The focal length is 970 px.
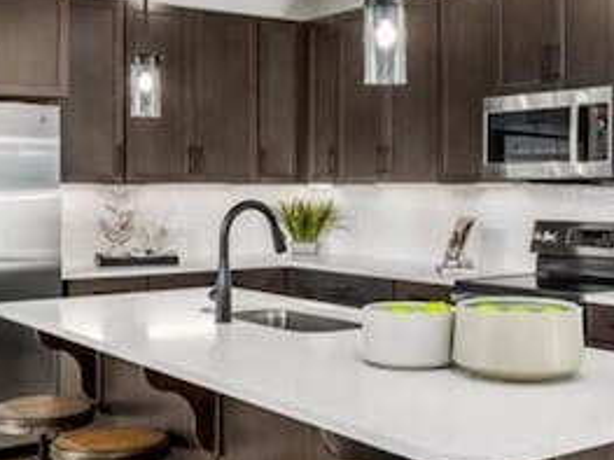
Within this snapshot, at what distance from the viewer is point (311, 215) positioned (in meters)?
6.24

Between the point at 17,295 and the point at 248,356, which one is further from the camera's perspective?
the point at 17,295

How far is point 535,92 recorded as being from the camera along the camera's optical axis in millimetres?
4485

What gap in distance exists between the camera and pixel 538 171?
4.47 metres

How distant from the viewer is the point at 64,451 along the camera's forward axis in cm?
290

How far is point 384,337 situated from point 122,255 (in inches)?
141

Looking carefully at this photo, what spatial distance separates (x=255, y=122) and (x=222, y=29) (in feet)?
2.02

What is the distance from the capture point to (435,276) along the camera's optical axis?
200 inches

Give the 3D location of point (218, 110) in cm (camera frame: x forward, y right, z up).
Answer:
(593, -55, 74)

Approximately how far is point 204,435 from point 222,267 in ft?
1.65

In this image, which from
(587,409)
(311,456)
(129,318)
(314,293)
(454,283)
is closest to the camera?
(587,409)

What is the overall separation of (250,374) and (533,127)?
266cm

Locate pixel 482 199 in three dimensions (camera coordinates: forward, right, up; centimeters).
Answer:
(553, 100, 18)

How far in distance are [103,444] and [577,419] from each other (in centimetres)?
157

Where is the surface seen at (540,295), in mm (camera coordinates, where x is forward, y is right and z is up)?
(4245, 1013, -282)

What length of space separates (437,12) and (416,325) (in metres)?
3.38

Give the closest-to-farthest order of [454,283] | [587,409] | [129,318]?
[587,409] → [129,318] → [454,283]

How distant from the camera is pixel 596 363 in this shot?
7.89ft

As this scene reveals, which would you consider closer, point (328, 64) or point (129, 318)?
point (129, 318)

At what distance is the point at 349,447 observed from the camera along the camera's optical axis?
6.65 feet

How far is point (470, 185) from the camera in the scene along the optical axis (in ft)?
18.2

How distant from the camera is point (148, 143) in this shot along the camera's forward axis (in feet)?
18.6

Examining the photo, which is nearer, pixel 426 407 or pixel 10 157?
pixel 426 407
